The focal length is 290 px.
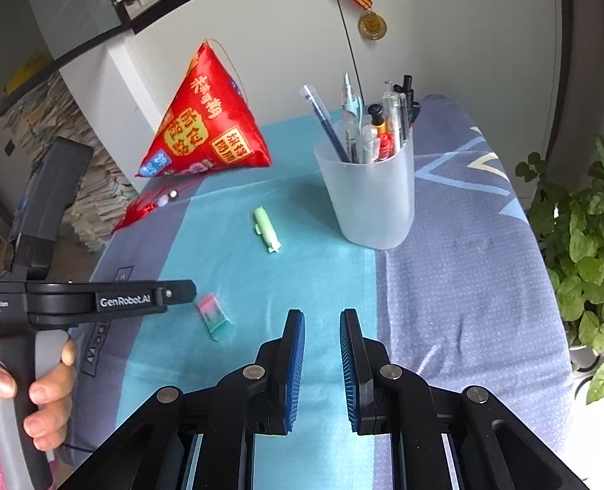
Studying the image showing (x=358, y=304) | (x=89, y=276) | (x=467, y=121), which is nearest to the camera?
(x=358, y=304)

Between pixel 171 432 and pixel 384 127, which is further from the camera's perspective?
pixel 384 127

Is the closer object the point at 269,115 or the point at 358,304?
the point at 358,304

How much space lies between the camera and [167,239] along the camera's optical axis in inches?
13.87

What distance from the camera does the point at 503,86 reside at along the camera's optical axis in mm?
473

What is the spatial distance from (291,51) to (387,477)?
27.49 inches

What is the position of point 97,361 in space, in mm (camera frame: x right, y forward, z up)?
(-249, 256, -138)

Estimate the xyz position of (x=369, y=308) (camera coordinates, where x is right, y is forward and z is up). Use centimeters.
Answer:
(5.1, 20.9, -4.9)

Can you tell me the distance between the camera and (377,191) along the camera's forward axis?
0.623ft

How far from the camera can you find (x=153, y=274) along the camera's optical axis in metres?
0.32

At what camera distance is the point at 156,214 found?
40.2 centimetres

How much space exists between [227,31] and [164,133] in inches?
13.87

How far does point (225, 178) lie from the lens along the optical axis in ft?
1.30

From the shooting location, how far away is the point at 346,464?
0.465 ft

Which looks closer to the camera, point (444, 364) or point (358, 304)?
point (444, 364)

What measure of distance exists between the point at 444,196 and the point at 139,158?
82.5cm

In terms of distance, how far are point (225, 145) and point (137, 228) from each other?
19.7 centimetres

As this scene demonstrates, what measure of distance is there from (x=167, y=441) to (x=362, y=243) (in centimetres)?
22.0

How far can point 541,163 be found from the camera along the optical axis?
400mm

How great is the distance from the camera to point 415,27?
1.411ft

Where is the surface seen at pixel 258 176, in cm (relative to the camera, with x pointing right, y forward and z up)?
(-5.9, 37.0, 9.1)

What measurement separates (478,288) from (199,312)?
0.816 feet

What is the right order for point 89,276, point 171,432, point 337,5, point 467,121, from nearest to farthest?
point 171,432, point 467,121, point 337,5, point 89,276
